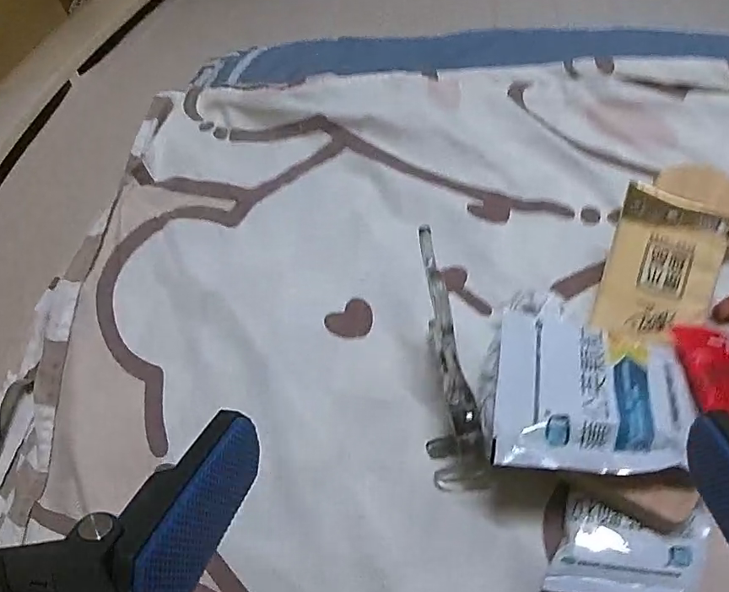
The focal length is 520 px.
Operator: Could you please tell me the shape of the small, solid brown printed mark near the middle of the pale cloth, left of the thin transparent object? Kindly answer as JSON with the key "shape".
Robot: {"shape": "heart"}
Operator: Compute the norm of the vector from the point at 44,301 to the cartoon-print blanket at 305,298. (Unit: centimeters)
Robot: about 16.2 cm
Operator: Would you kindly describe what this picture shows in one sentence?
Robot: Two blue-padded gripper jaws are held over a pale cloth with a brown line-drawn print, on which several packets and a thin transparent object are lying.
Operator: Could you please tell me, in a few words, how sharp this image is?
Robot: Somewhat soft and blurry.
